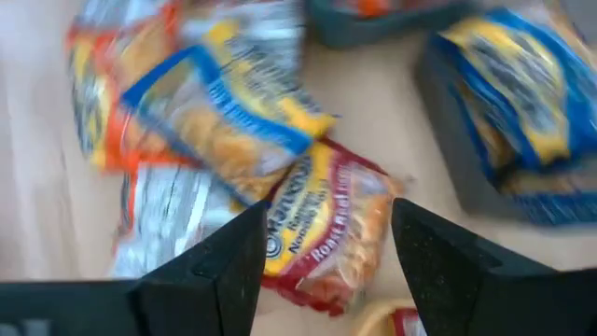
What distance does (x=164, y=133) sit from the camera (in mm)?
244

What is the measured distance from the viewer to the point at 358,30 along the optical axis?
0.281 meters

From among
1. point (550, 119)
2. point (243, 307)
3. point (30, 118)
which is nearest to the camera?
point (243, 307)

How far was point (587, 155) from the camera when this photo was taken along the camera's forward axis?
0.193 m

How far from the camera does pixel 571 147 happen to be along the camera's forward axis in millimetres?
200

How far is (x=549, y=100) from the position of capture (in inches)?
8.10

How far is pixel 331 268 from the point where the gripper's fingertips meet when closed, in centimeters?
14.2

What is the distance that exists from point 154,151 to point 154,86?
0.053 meters

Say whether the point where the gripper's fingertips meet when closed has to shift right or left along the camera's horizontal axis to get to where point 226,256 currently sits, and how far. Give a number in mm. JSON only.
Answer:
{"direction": "left", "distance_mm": 27}

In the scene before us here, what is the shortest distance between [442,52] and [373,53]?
2.62 inches

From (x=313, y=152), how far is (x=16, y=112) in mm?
305

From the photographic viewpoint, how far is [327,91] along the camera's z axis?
11.92 inches

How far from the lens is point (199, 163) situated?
9.59 inches

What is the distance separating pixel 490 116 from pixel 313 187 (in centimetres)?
15.6

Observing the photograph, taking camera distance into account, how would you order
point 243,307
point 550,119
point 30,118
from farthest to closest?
point 30,118, point 550,119, point 243,307

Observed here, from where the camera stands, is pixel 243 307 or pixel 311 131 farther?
pixel 311 131

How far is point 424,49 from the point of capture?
309mm

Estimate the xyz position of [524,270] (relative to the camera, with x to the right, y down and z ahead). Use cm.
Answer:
(4.6, 2.1, 6.1)

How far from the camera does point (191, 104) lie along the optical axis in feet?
0.788

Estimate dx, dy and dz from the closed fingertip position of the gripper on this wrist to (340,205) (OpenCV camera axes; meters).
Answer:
(0.024, 0.012, 0.142)

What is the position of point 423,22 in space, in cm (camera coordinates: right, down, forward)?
(12.6, -14.7, 30.1)

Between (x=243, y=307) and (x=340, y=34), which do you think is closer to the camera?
(x=243, y=307)

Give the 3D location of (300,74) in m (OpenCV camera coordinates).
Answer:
(0.002, -0.096, 0.307)

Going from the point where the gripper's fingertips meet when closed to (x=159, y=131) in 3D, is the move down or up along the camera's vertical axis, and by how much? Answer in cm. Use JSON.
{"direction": "up", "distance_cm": 4.9}

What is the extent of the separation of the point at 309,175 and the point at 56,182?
245 millimetres

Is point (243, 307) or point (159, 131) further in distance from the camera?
point (159, 131)

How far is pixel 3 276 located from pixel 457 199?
423 mm
